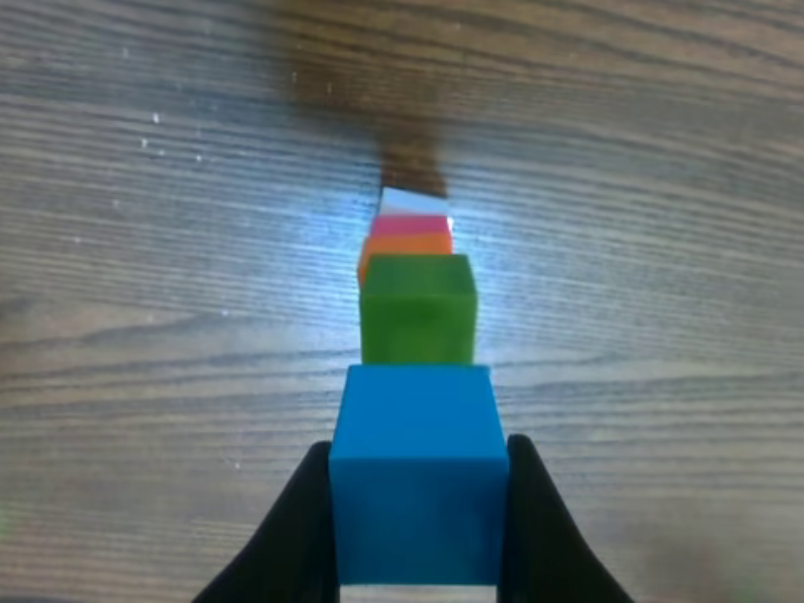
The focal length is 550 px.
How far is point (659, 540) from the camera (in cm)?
28.9
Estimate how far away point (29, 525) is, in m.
0.286
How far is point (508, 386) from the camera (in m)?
0.248
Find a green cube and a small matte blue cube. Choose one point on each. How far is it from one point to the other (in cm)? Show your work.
Green cube: pixel (417, 292), depth ≈ 12.2 cm
Small matte blue cube: pixel (417, 446), depth ≈ 8.2 cm
Gap across the image ≈ 2.4 cm
Depth gap = 12.2 − 8.2 = 4.0 cm
Distance = √(gap across the image² + depth gap²) = √(2.4² + 4.0²) = 4.7 cm
